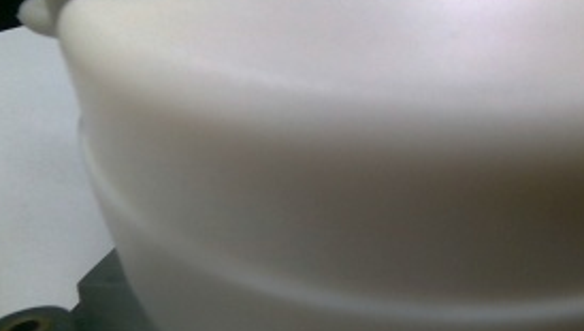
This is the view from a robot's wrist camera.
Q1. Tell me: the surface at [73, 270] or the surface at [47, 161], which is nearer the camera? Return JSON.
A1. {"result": "surface at [73, 270]"}

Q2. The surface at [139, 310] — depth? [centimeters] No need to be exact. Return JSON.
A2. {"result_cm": 7}

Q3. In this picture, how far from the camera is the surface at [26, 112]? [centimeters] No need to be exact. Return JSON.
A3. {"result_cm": 28}

